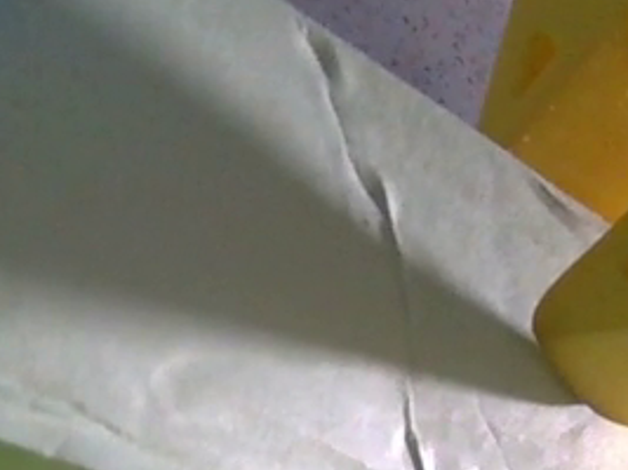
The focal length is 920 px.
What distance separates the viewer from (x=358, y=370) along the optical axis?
0.212 ft

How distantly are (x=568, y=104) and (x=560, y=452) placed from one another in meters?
0.032

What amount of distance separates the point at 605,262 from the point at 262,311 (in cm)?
2.8

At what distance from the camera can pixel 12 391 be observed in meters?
0.051

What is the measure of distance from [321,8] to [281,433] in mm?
198

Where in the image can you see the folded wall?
(168, 292)

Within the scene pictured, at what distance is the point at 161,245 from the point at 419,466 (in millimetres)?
25

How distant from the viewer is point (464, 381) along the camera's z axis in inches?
2.76

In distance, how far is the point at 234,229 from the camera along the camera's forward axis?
6.2 centimetres

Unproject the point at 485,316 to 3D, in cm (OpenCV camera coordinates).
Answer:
(1.3, 0.6, 7.3)

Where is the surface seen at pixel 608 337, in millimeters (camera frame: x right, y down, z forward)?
(22, 8, 70)

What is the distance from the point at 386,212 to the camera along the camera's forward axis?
7.0cm

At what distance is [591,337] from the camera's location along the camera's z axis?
0.070 metres

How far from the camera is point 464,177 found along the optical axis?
3.00 inches

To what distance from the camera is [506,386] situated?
2.86 inches
